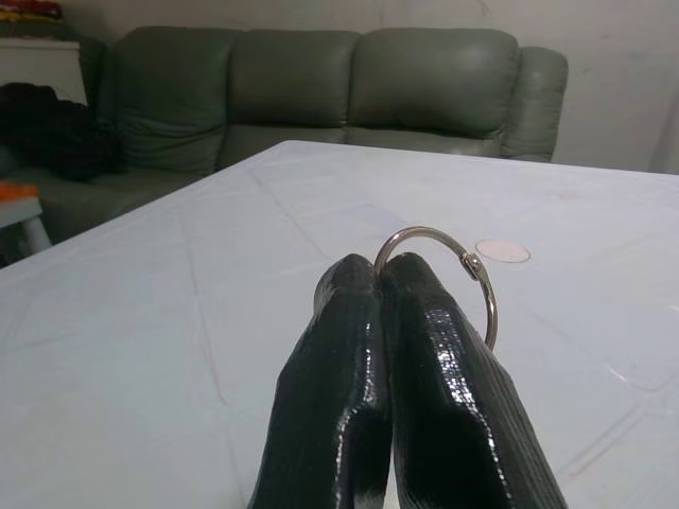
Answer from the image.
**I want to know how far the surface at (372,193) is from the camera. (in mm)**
It's about 537 millimeters away.

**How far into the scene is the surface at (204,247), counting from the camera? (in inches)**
The surface at (204,247) sits about 15.0 inches away.

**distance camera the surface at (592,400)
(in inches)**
The surface at (592,400) sits about 8.8 inches away.

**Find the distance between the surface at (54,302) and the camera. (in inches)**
Approximately 11.6 inches.

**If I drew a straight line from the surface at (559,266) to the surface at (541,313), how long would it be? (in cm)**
Straight line: 8.7 centimeters.

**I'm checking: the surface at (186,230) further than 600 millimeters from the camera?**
No

